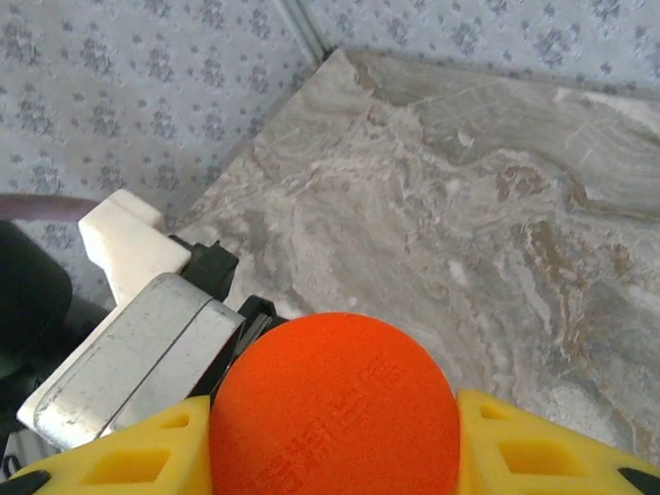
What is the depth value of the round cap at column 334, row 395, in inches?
3.2 in
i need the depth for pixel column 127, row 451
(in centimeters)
7.0 cm
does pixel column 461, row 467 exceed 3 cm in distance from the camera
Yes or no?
yes
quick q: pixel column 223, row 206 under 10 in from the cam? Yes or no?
no
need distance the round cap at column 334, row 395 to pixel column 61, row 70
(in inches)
26.3 in
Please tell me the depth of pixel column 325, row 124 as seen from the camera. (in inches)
26.3 in
